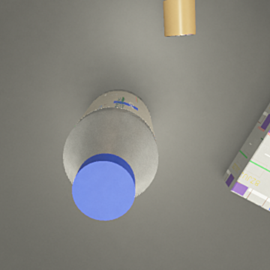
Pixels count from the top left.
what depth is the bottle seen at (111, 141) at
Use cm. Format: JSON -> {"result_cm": 20.0}
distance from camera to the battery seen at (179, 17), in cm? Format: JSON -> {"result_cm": 30.0}
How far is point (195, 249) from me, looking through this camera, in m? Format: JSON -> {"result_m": 0.376}
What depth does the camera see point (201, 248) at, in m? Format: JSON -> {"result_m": 0.375}
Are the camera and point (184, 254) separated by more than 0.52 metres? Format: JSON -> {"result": false}
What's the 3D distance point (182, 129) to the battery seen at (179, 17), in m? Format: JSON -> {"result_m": 0.101}
